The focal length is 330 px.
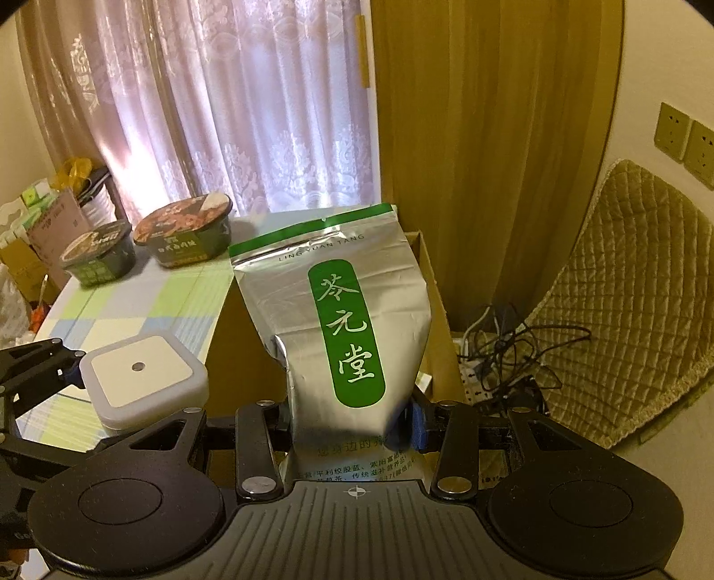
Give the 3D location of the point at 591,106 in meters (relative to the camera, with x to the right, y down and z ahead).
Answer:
(0.472, -0.404, 0.450)

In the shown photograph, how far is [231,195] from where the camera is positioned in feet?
4.937

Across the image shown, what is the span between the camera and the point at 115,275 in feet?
1.879

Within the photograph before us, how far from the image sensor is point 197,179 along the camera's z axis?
140.5cm

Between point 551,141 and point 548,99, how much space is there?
0.303 feet

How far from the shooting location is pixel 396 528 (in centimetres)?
4.6

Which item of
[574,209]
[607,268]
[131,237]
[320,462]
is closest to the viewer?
[320,462]

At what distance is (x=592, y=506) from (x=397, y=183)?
64.7cm

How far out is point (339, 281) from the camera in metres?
0.122

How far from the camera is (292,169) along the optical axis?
1447mm

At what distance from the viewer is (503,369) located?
0.691 metres

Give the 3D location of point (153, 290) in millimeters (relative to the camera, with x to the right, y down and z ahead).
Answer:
(-378, -34, 544)

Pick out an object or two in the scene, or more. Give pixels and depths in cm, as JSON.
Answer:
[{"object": "green label", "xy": [344, 321], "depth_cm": 11.1}, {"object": "checked tablecloth", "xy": [134, 307], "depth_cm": 52.0}, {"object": "night light", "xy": [143, 379], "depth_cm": 13.8}]

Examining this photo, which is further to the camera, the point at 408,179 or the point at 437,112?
the point at 408,179

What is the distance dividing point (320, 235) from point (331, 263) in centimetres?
1.6

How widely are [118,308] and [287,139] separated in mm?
1122

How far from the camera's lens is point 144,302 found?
1.725ft
